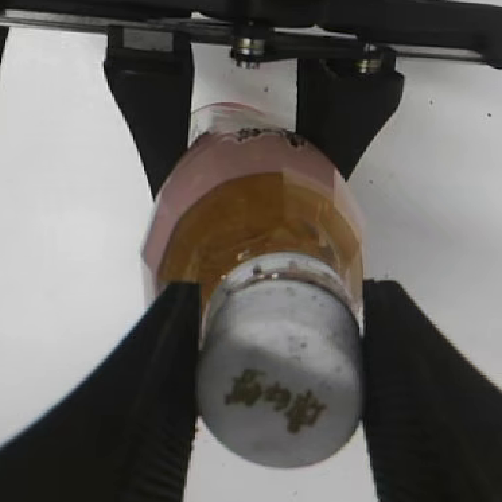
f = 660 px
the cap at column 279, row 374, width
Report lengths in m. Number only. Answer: 0.026
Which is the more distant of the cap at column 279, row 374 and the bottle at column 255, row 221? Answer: bottle
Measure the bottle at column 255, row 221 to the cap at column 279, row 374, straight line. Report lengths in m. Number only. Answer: 0.043
